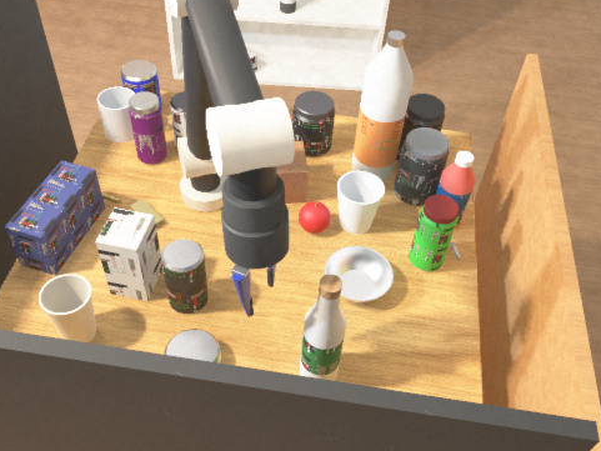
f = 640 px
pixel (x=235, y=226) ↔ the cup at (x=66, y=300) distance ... 1.3ft
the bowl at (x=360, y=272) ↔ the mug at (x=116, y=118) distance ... 1.9ft
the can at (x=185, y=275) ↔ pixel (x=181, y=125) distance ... 1.3ft
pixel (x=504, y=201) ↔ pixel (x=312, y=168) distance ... 1.3ft
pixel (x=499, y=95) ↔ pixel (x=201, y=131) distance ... 6.0ft
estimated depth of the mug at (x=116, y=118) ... 4.2ft
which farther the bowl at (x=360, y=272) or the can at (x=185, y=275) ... The bowl
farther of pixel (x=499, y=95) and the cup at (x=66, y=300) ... Pixel (x=499, y=95)
